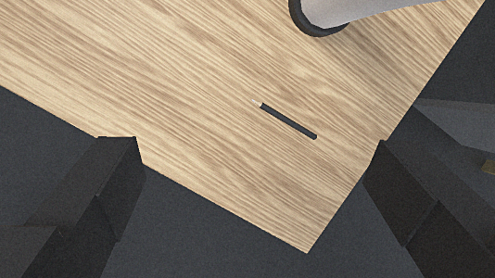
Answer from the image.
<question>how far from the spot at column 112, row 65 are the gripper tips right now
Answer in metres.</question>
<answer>I'd put it at 0.263 metres.</answer>
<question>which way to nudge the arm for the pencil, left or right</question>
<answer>Right, that's it.</answer>
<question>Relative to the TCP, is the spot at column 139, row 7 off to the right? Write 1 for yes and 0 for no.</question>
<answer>0</answer>
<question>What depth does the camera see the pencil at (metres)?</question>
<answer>I'd estimate 0.322 metres.</answer>
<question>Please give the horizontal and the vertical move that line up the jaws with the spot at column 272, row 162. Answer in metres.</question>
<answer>Needs 0.048 metres right and 0.169 metres down to point at the spot at column 272, row 162.</answer>
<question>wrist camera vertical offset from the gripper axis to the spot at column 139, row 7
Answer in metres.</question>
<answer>Target offset 0.032 metres up.</answer>
